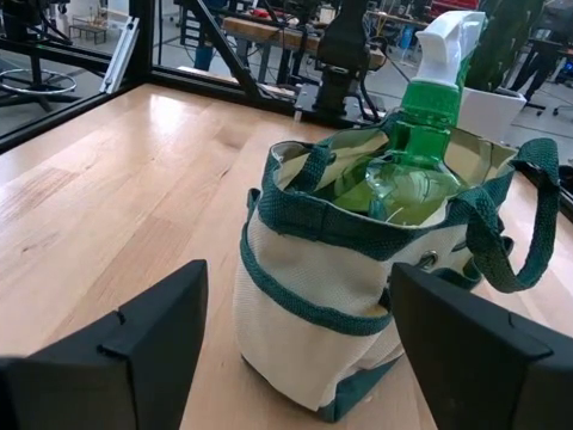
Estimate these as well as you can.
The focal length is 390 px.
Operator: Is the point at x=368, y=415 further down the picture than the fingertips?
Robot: yep
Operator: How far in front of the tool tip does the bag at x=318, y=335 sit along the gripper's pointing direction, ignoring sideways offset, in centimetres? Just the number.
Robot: 5.3
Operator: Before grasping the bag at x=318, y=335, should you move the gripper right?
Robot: yep
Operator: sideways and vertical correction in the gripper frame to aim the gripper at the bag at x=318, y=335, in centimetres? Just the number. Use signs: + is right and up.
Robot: (1.3, -6.1)
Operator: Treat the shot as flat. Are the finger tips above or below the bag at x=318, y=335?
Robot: above
